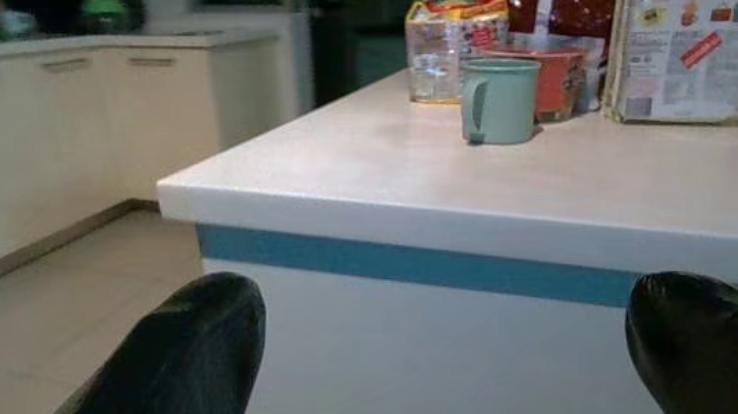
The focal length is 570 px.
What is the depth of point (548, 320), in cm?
42.0
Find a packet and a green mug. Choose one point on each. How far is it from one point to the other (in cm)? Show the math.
Packet: pixel (690, 18), depth ≈ 60.0 cm
Green mug: pixel (498, 97), depth ≈ 55.7 cm
Gap across the image ≈ 23.5 cm
Depth gap = 60.0 - 55.7 = 4.3 cm
Straight-line distance = √(gap across the image² + depth gap²) = √(23.5² + 4.3²) = 23.9 cm
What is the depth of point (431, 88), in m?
0.800
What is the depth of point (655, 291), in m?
0.095
